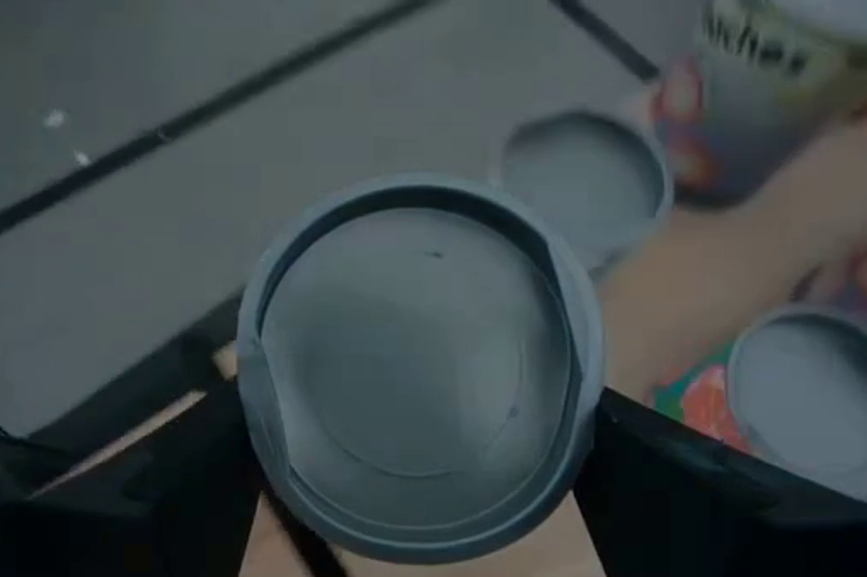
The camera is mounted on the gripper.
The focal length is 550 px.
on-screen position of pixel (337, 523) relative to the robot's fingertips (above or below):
Below
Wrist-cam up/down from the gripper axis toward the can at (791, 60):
Up
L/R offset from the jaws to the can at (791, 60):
13.4 centimetres to the right
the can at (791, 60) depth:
18.8 centimetres
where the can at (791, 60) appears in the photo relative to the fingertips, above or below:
Above
